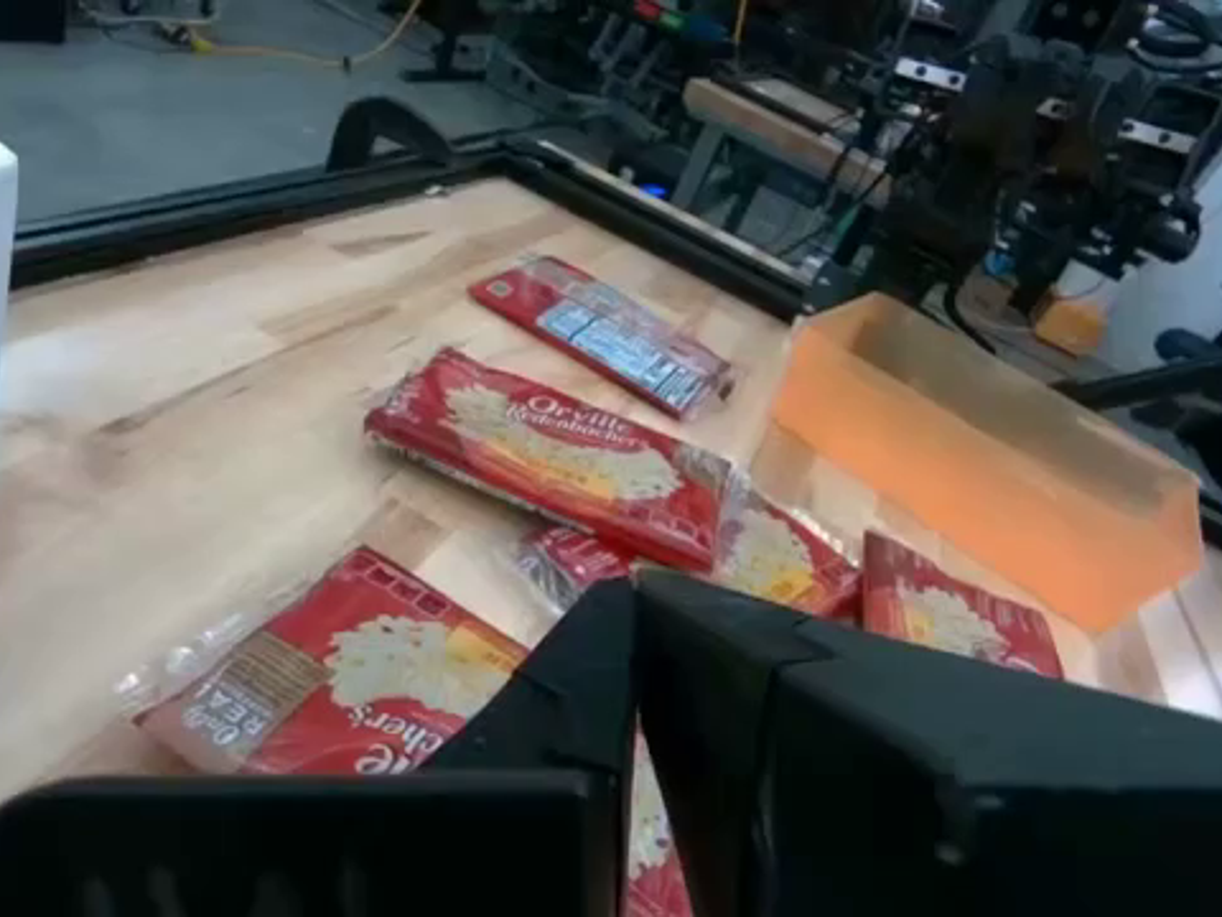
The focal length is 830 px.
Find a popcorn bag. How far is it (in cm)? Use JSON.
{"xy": [543, 294], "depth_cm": 54.9}
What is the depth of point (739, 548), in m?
0.393
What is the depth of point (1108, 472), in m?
0.589
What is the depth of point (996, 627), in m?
0.409
